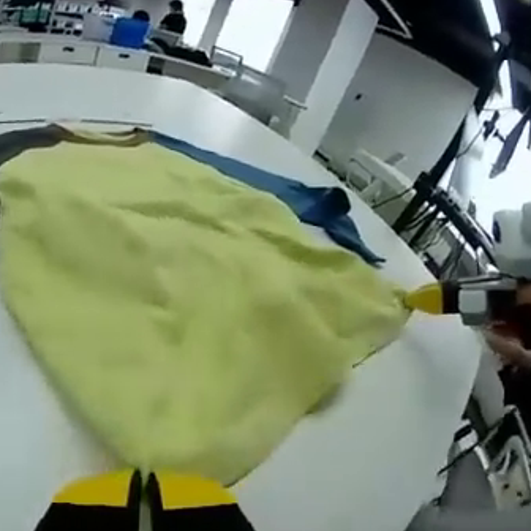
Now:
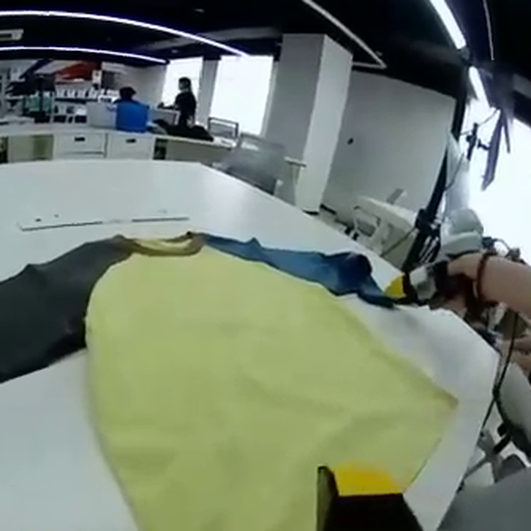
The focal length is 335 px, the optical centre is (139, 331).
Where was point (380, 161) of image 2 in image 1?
[385, 124]
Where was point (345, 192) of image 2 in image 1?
[343, 143]
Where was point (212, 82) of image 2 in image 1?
[224, 15]
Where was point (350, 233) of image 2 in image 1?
[340, 180]
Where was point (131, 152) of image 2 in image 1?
[122, 66]
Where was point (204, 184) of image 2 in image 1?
[184, 98]
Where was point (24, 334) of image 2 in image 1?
out of view
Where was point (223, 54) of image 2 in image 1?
out of view
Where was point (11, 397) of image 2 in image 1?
out of view
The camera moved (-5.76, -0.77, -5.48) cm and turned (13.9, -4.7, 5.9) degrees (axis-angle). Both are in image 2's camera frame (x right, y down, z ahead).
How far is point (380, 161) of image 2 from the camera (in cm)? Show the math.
Match in image 1: (385, 124)
Lens distortion: too large to triangulate
Depth ≈ 334.5 cm
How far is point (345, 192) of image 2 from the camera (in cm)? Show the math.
Match in image 1: (343, 143)
Lens distortion: too large to triangulate
Depth ≈ 402.1 cm
